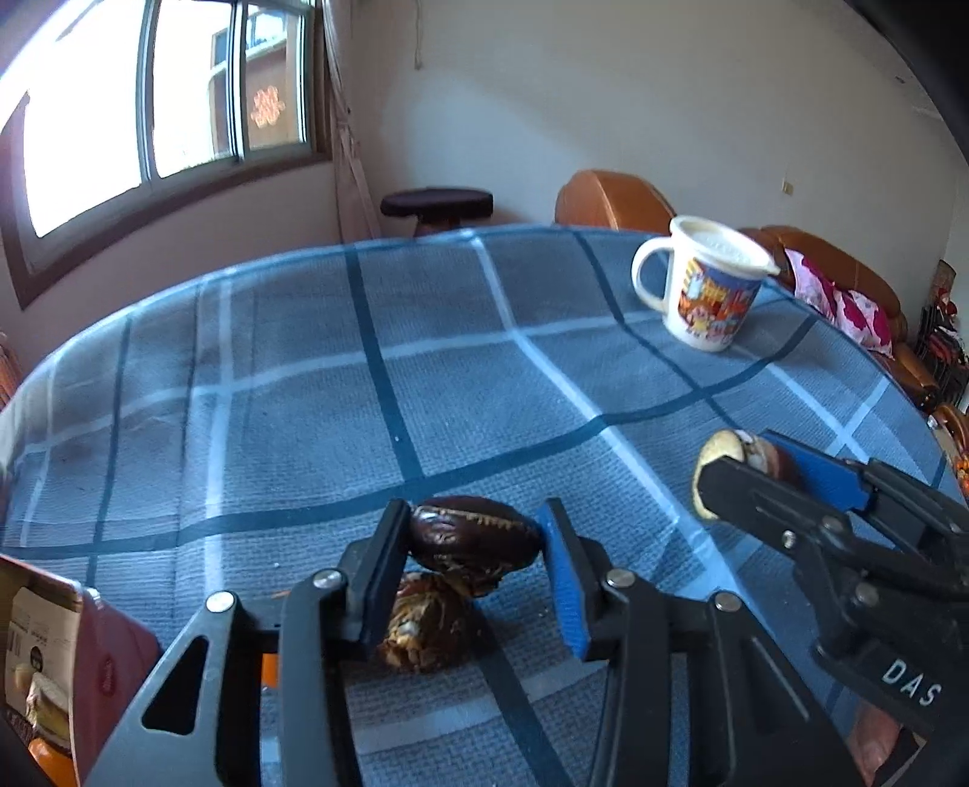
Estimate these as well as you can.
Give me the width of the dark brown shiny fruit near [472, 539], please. roughly 1.4 inches
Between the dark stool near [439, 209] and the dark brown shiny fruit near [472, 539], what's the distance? roughly 74.0 inches
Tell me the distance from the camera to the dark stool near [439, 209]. roughly 64.6 inches
